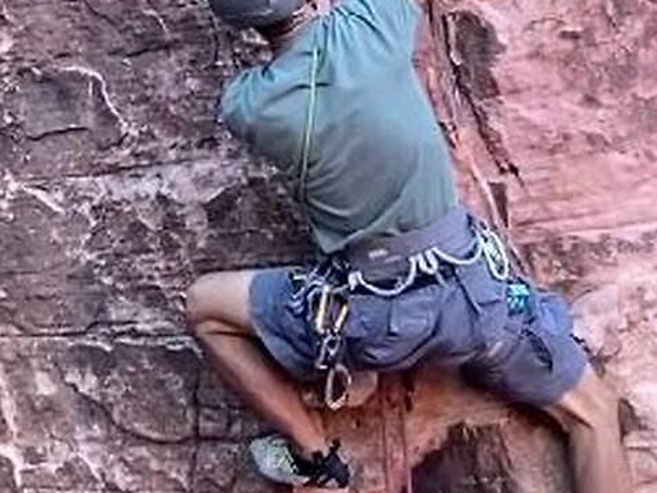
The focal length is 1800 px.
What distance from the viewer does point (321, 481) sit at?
3824 mm

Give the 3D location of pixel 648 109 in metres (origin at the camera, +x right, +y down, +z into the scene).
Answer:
(0.66, -0.28, 3.69)

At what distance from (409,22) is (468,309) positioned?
57 cm

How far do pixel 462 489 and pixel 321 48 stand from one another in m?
1.04

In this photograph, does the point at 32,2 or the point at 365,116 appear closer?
the point at 365,116

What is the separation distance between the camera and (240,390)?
372cm

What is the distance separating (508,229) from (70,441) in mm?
1127

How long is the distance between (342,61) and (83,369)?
3.68 feet

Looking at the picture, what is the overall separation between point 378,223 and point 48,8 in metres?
1.08

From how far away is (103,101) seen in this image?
13.3 feet

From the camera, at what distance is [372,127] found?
3.38 meters

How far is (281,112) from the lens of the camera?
341 cm

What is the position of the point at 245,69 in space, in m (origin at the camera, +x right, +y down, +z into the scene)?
(-0.18, -0.39, 3.91)

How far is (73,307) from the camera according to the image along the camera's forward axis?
4101mm

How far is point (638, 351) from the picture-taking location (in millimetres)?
3727

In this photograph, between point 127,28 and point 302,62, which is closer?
point 302,62

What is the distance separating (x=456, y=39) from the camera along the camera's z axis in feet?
12.4

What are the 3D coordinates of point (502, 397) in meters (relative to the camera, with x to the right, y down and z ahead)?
(0.36, 0.31, 3.74)

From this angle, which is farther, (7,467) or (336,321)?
(7,467)

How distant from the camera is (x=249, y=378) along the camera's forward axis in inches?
146

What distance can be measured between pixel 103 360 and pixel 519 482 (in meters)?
0.98
